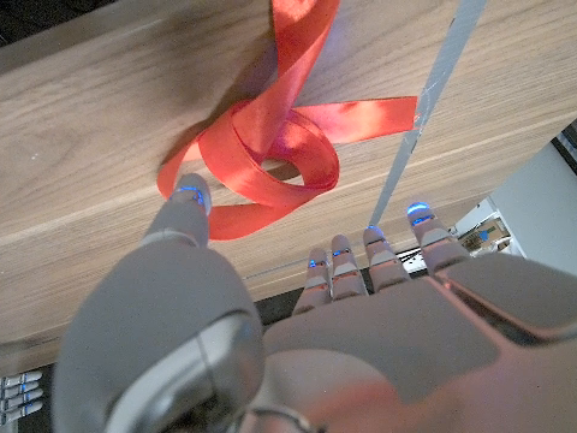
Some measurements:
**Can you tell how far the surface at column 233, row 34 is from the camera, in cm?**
14.6 cm

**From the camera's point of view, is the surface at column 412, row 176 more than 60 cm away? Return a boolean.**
false

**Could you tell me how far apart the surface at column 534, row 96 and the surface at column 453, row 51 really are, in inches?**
5.6 in

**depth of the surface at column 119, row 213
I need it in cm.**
24.6 cm

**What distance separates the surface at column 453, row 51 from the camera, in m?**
0.200 m

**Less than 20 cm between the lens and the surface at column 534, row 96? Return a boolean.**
false

